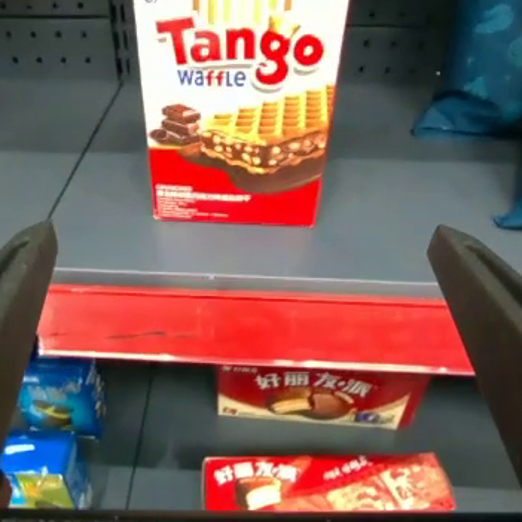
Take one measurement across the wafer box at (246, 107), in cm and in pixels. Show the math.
True span ~ 10.9 cm
Edges: (143, 107), (333, 107)
Span in the image = 333 - 143 = 190 px
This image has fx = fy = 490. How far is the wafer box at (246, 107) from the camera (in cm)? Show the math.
Distance from the camera = focal length * true span / span in the image = 490 * 10.9 / 190 = 28.1 cm
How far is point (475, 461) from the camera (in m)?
0.654
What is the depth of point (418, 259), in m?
0.289
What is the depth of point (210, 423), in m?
0.705
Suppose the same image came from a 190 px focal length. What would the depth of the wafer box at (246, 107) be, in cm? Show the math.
Distance from the camera = focal length * true span / span in the image = 190 * 10.9 / 190 = 10.9 cm
